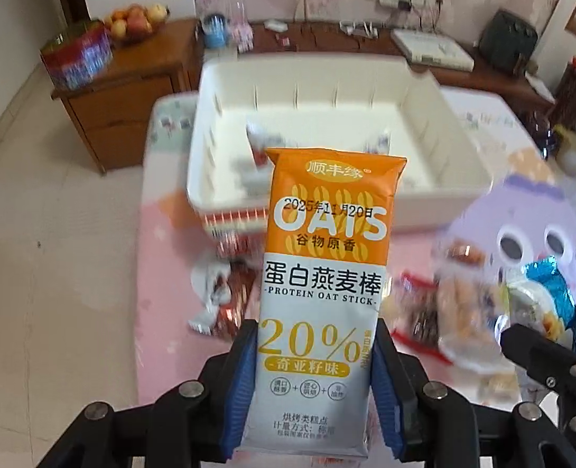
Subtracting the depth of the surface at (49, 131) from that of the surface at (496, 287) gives -111 centimeters.
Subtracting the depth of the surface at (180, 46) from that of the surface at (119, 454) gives -85 centimeters.
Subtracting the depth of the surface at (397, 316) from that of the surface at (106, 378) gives 53 centimeters.
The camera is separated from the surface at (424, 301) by 31 centimeters.
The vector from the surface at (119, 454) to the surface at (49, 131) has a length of 198 centimeters.
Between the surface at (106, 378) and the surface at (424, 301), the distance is 96 centimeters.
